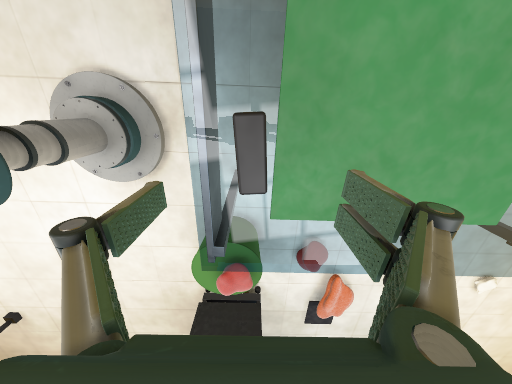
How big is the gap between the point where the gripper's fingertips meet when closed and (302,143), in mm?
222

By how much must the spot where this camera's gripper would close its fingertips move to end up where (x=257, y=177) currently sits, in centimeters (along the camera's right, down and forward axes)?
(0.5, -3.4, 19.5)

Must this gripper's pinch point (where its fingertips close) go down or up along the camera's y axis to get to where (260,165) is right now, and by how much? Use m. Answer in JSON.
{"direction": "up", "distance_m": 0.056}

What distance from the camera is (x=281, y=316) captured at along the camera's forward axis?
1.70 meters

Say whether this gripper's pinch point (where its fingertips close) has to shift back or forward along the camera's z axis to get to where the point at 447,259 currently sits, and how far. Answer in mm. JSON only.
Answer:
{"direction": "back", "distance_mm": 101}

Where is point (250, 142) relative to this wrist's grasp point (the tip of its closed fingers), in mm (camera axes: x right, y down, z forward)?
(-8, -96, 167)

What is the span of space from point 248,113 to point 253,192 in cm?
15.0

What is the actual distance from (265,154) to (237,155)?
53mm

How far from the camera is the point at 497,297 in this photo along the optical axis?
1.62 metres

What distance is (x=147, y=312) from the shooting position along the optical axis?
1.66m

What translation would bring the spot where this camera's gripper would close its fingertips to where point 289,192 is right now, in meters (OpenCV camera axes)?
(0.073, -0.004, 0.219)

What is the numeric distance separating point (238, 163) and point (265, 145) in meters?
0.06

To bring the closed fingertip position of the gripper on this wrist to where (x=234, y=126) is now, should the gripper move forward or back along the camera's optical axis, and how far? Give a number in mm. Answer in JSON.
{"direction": "forward", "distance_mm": 157}

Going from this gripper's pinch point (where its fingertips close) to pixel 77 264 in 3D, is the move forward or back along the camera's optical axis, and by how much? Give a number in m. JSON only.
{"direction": "back", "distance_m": 0.089}

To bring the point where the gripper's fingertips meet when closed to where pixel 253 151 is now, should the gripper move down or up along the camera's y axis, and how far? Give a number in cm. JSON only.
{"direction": "up", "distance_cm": 8.1}

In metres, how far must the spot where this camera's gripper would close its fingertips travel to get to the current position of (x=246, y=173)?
0.20

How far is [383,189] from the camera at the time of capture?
0.12 metres

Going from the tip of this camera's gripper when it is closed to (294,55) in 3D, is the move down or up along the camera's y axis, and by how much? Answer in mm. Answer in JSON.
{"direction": "up", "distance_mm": 222}

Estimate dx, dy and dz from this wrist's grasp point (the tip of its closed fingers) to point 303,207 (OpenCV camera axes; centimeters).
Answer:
(10.7, 2.9, 23.4)

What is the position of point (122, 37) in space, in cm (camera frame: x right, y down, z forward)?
(-61.8, -71.5, 86.3)
